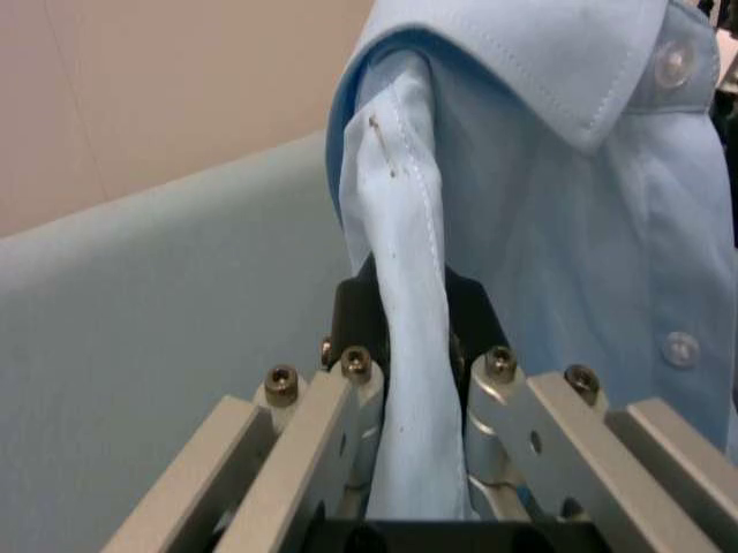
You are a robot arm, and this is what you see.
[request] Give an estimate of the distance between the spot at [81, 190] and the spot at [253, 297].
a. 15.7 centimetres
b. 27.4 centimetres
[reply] b. 27.4 centimetres
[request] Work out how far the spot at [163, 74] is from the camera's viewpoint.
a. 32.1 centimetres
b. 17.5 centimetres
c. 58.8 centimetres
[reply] c. 58.8 centimetres
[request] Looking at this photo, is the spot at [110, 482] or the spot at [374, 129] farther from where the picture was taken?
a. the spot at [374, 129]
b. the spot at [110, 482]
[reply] b. the spot at [110, 482]
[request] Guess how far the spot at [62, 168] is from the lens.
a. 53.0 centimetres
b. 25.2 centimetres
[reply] a. 53.0 centimetres
